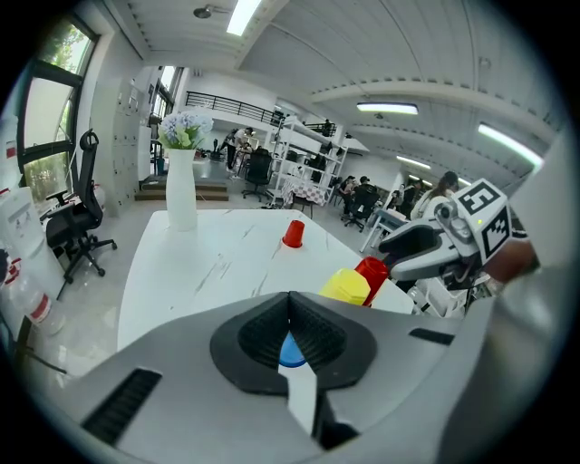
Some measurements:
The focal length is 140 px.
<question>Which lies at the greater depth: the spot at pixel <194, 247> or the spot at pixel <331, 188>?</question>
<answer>spot at pixel <331, 188></answer>
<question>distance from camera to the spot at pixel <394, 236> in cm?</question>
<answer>20</answer>
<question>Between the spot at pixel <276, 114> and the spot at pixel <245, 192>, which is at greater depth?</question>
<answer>spot at pixel <276, 114></answer>
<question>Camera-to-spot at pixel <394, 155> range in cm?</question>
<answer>418</answer>
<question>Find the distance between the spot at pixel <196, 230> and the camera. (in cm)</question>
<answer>39</answer>
